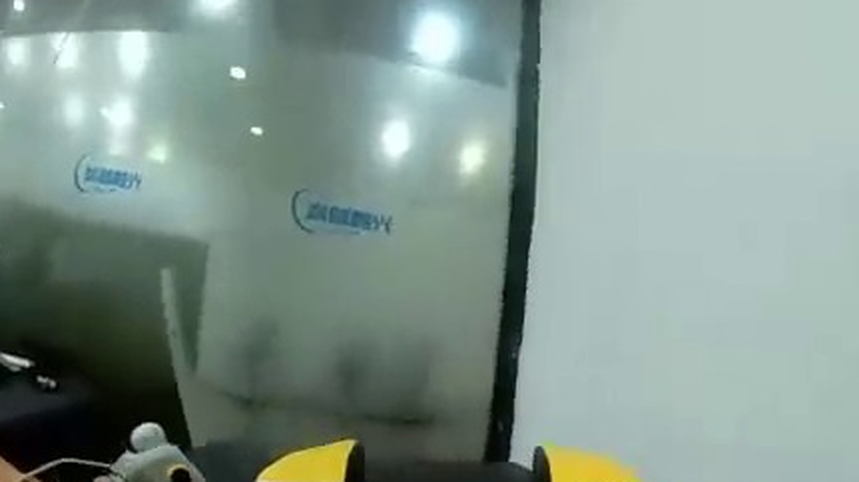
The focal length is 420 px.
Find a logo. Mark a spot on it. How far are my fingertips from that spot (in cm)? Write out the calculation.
Where the fingertips would meet: at (490, 424), depth ≈ 12.8 cm
Logo: at (315, 216), depth ≈ 95.6 cm
Ahead = object depth - fingertip depth = 95.6 - 12.8 = 82.8 cm
Right of the fingertips ≈ -34.1 cm
Down from the fingertips ≈ -14.2 cm
Total distance = √(ahead² + right² + down²) = √(82.8² + (-34.1)² + (-14.2)²) = 90.7 cm
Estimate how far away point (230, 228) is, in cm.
89.4
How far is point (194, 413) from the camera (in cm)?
81.3
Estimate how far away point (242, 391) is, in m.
0.857
